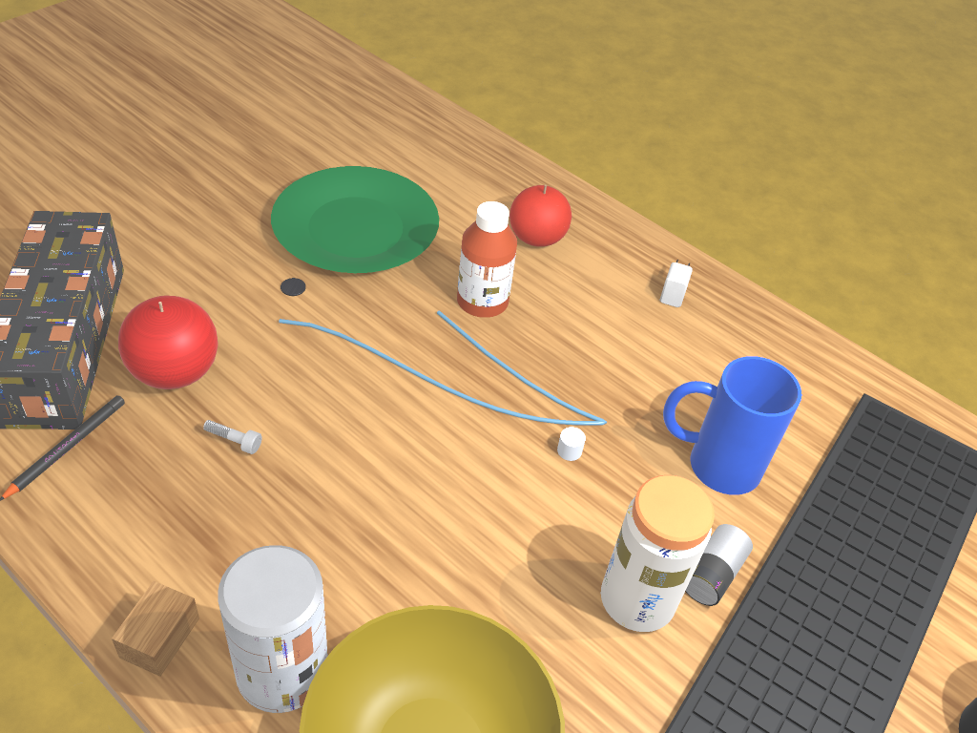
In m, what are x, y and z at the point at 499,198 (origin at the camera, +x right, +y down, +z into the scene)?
(0.012, -0.190, 1.115)

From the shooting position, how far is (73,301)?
2.778 feet

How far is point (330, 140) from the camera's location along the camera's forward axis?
115.9 centimetres

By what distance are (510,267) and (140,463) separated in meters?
0.380

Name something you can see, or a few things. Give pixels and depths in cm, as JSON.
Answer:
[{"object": "mug", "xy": [737, 429], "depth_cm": 80.5}, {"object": "bottle", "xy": [487, 262], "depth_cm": 93.0}]

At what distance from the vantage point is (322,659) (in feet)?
2.241

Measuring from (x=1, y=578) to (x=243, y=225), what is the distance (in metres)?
0.726

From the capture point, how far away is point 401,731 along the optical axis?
693 mm

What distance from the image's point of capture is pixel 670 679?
2.436 feet

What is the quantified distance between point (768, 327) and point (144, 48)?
0.848 metres

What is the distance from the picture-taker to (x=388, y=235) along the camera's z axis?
104.9 centimetres

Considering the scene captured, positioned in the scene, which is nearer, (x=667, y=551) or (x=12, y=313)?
(x=667, y=551)

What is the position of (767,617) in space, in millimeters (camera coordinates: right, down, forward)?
(217, 195, 766)

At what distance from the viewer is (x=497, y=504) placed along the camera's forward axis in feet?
2.739

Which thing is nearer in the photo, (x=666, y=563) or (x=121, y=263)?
(x=666, y=563)

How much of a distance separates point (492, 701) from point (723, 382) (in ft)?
1.020

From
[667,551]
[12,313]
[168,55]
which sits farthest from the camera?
[168,55]

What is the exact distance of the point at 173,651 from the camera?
71.5 centimetres
